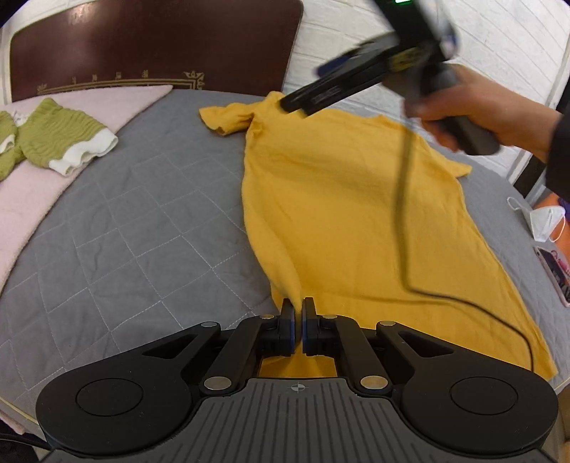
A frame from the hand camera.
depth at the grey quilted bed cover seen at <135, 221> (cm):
20.9
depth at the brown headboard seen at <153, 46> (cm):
38.4
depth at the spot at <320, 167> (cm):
32.2
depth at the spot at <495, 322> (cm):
21.6
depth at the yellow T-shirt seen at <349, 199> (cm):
29.6
